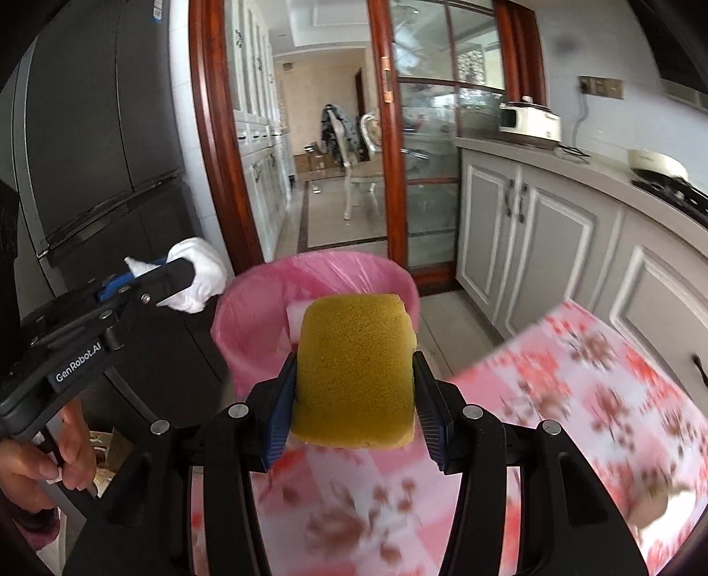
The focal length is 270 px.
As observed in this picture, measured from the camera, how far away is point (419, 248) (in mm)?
1407

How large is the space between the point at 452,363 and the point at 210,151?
4.178 ft

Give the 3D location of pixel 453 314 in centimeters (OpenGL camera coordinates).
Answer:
(47.1, -10.4, -126.3)

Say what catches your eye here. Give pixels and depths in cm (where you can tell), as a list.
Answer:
- dark fridge (88,155)
- bin (248,319): 34.9 cm
- yellow sponge (354,368): 10.1 cm
- pink floral cloth (575,398): 21.7 cm

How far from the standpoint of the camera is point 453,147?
1125 millimetres

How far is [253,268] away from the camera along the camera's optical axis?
367 millimetres

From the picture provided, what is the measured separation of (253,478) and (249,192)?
1438mm

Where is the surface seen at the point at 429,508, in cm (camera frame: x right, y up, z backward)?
(6.0, -17.7, -16.7)

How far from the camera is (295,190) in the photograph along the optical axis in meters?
3.89

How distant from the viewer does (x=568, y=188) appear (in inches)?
19.21

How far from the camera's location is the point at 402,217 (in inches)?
48.51

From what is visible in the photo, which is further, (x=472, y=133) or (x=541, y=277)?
(x=472, y=133)

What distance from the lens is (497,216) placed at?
0.85 metres

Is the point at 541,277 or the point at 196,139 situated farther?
the point at 196,139

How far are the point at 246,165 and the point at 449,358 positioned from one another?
55.15 inches

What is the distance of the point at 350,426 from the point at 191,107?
3.848 ft

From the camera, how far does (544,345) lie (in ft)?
0.95

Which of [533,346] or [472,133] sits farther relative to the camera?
[472,133]
